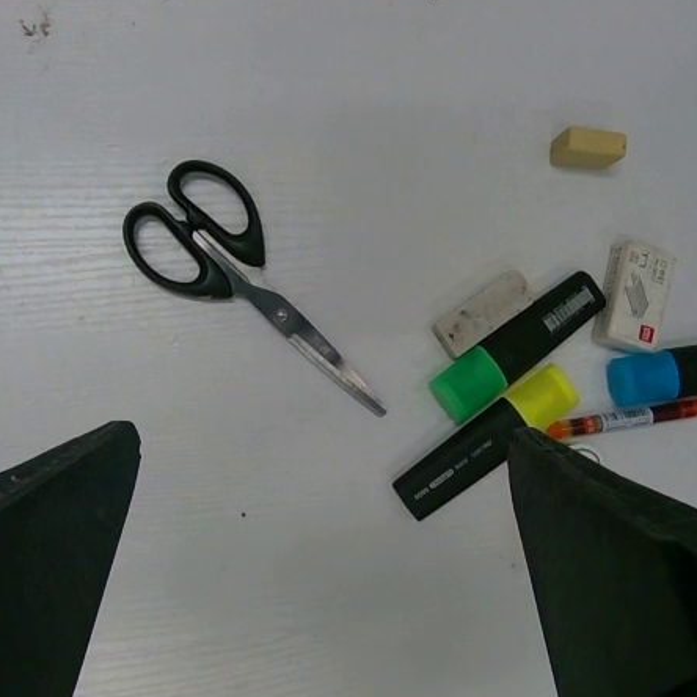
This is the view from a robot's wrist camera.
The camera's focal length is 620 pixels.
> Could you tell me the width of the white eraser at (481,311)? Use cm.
2 centimeters.
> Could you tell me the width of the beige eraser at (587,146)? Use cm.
2 centimeters.
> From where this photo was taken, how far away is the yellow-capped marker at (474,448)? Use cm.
30 centimeters.
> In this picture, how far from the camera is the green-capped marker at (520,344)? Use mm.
310 millimeters.
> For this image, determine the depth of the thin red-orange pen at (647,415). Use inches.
13 inches.
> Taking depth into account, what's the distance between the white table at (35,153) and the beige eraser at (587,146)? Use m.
0.27 meters.
